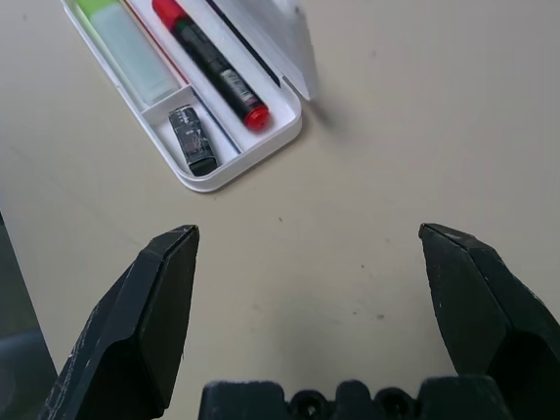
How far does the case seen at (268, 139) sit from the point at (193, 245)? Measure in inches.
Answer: The distance is about 4.8 inches.
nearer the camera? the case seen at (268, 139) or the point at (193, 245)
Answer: The point at (193, 245).
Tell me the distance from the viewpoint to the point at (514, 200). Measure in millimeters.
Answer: 218 millimeters, roughly.
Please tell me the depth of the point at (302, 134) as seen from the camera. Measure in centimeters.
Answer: It's about 24.2 centimeters away.
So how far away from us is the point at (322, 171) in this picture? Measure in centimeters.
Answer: About 23.2 centimeters.
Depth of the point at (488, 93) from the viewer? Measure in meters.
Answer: Maybe 0.242 meters.
